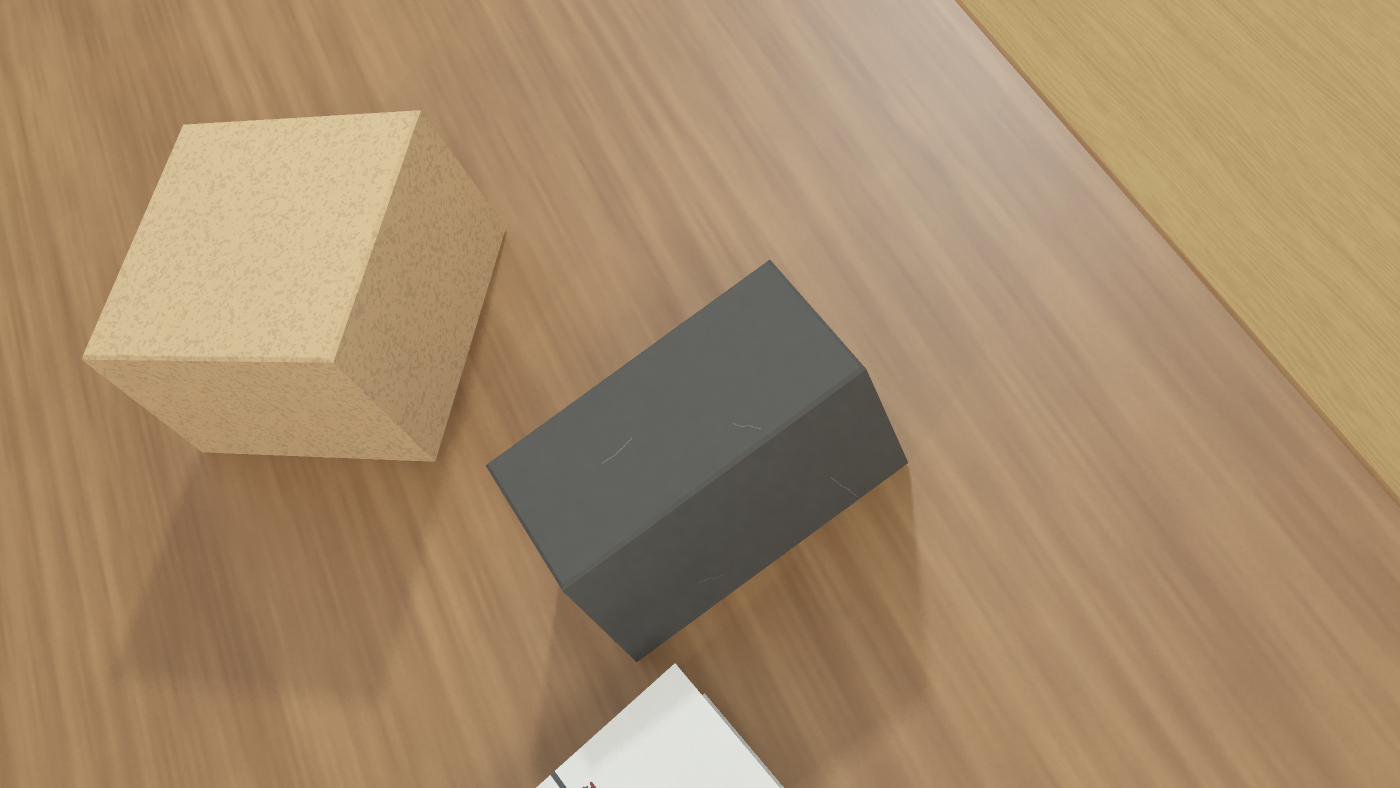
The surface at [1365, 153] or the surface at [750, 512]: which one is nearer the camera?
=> The surface at [750, 512].
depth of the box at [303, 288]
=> Approximately 345mm.
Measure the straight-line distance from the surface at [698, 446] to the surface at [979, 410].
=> Approximately 71mm.
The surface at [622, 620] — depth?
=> Approximately 312mm.
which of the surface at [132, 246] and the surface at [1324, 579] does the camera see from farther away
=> The surface at [132, 246].
